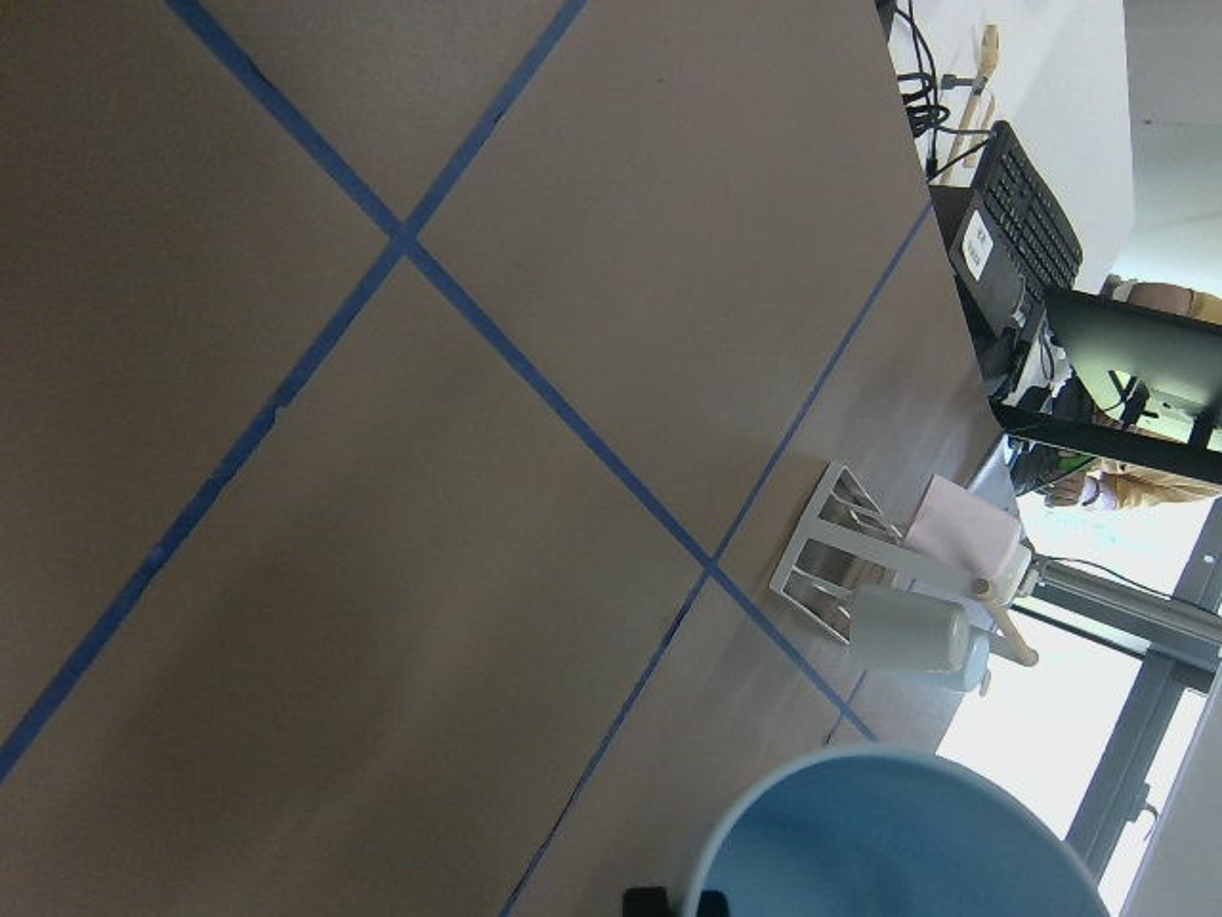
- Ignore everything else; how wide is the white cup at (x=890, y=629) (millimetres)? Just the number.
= 69
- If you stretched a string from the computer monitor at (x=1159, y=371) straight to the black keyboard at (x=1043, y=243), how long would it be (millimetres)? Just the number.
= 299
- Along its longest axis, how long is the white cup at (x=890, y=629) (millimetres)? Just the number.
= 101
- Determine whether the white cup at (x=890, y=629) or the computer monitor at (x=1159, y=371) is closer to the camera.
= white cup
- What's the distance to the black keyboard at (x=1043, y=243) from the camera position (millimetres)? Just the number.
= 1266
